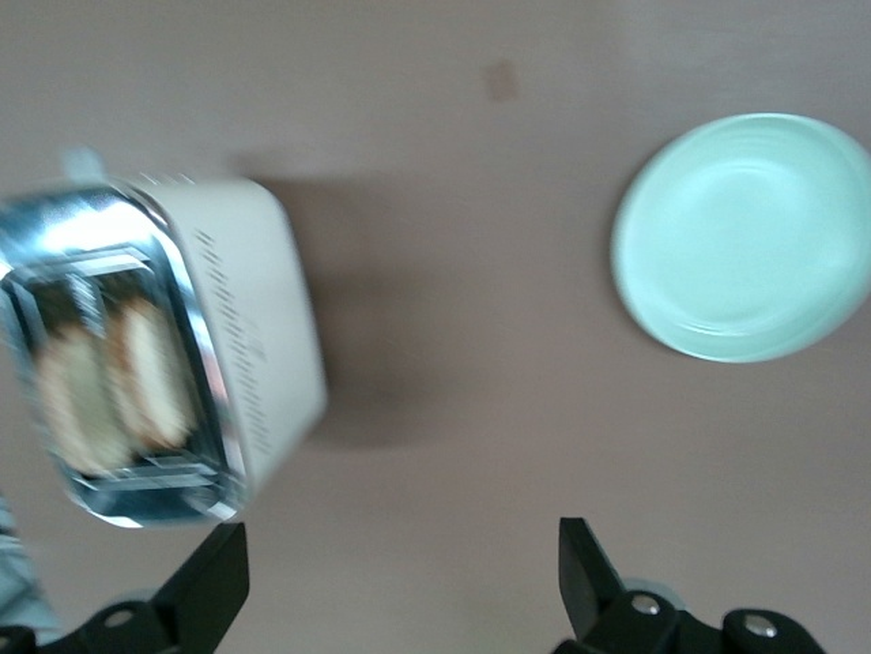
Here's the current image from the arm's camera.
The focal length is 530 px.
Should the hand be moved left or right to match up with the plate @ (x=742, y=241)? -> Right.
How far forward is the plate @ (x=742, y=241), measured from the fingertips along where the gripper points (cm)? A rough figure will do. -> 28 centimetres ahead.
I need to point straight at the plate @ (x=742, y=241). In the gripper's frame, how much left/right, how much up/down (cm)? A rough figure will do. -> Move 26 centimetres right and 11 centimetres up.
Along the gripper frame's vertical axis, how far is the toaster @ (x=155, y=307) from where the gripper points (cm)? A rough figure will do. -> The gripper should go 6 centimetres up.
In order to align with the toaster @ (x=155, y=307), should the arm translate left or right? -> For the toaster @ (x=155, y=307), it's left.
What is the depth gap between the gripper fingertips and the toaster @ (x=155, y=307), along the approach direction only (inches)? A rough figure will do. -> The toaster @ (x=155, y=307) is 7 inches ahead.
